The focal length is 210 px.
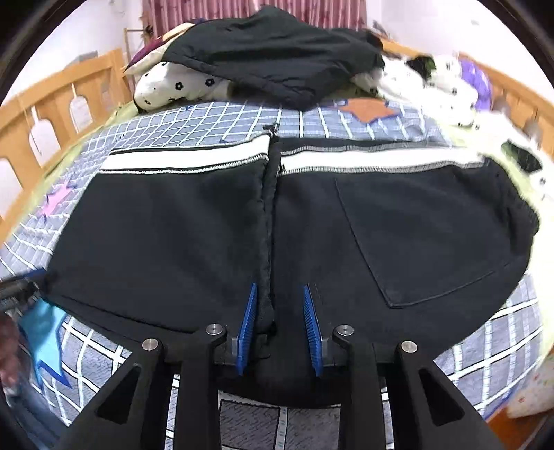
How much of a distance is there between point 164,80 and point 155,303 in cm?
63.9

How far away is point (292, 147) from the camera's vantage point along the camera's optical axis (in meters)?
0.25

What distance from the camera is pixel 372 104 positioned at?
1.309 feet

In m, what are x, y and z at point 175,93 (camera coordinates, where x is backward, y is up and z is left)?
(-0.469, 0.421, 0.313)

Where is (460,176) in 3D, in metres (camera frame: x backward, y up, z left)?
(-0.198, 0.078, -0.235)

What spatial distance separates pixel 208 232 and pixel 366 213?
0.14 metres

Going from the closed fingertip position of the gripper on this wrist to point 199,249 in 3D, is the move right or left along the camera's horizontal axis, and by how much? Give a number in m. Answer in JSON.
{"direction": "left", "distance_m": 0.064}

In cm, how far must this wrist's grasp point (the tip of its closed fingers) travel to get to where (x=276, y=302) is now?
0.9

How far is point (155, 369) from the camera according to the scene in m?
0.05

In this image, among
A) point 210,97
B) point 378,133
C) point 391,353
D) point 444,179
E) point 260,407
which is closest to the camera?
point 391,353

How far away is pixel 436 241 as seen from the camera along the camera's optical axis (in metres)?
0.16

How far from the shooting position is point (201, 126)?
1.228ft

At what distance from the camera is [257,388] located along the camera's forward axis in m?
0.10

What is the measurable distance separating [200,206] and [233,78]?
0.37 metres

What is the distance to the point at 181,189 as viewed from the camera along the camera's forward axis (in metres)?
0.20

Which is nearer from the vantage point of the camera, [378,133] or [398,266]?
[398,266]

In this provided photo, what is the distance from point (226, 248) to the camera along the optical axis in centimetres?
15.7

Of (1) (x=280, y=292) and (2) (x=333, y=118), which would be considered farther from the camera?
(2) (x=333, y=118)

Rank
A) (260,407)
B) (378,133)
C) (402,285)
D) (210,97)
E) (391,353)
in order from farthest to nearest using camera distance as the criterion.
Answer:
(210,97) → (378,133) → (402,285) → (260,407) → (391,353)

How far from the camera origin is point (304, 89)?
36.2cm

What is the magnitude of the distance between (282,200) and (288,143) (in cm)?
11.0

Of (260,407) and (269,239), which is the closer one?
(260,407)

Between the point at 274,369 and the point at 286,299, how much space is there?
0.05 meters

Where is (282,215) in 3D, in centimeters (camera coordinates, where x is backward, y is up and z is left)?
(-18.6, 1.8, -0.1)

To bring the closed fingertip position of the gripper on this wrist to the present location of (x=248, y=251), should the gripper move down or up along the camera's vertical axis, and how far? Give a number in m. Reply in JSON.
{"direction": "up", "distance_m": 0.025}

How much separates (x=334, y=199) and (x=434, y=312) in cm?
13.4

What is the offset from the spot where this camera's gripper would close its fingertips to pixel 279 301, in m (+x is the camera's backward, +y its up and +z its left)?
(-0.005, -0.006, 0.002)
